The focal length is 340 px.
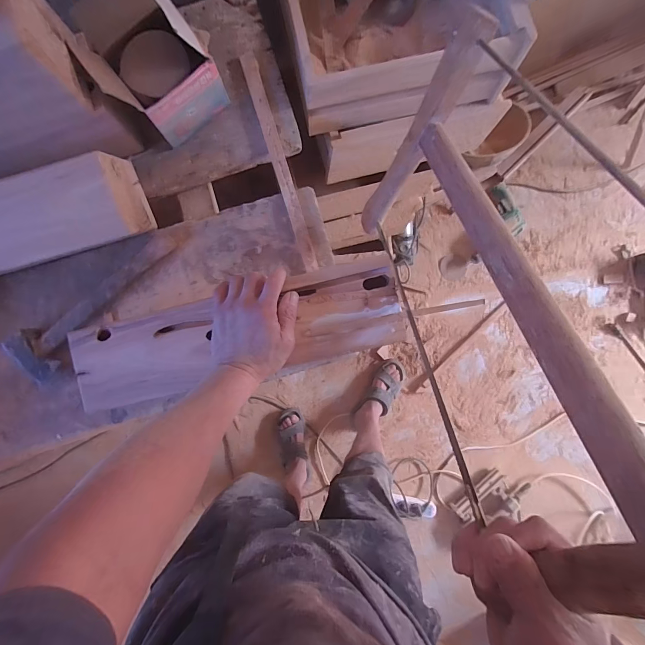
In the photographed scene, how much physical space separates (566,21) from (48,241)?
5.029ft

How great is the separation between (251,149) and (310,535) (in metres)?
0.622

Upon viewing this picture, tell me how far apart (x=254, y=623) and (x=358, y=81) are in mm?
734

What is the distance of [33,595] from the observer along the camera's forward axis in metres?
0.163

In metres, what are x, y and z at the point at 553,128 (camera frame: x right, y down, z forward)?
(0.783, -0.660, 1.223)

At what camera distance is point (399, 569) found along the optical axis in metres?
0.532

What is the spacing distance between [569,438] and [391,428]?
0.652 metres

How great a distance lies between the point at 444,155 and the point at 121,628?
478 mm

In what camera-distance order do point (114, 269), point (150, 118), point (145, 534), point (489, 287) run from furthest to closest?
point (489, 287) → point (114, 269) → point (150, 118) → point (145, 534)

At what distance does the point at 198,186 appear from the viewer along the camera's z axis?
60.6 centimetres

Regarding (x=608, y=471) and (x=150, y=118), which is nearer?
(x=608, y=471)

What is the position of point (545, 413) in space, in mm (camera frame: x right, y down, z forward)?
(802, 333, 1280)

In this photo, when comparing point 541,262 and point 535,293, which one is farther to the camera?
point 541,262

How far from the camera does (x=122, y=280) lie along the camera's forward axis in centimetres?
55.5

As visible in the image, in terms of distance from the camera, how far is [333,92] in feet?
1.905

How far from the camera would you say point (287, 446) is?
3.880 ft

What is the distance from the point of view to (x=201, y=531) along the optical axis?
541mm

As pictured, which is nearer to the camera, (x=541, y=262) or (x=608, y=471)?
(x=608, y=471)

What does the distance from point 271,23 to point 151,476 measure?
3.084 ft

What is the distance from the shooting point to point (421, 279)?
1.294 metres

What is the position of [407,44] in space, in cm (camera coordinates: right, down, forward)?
(15.3, -50.9, 63.9)

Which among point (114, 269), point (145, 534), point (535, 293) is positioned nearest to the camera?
point (145, 534)

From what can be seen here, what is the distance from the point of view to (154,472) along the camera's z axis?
248mm
